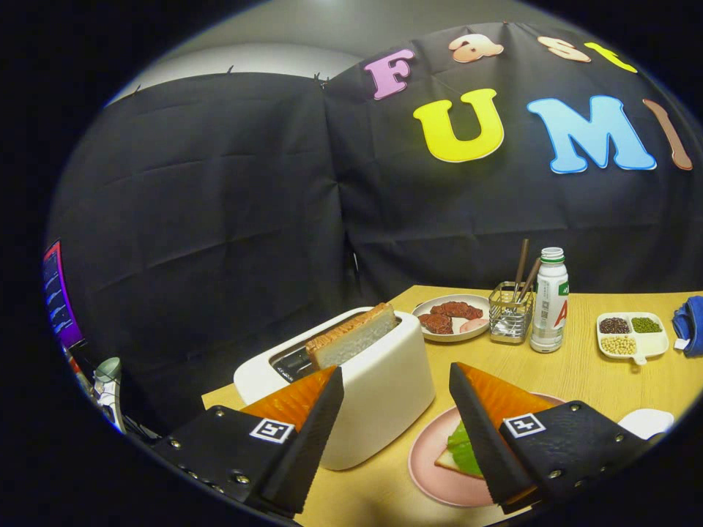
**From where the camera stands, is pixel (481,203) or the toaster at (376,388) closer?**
the toaster at (376,388)

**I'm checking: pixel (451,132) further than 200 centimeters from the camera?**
no

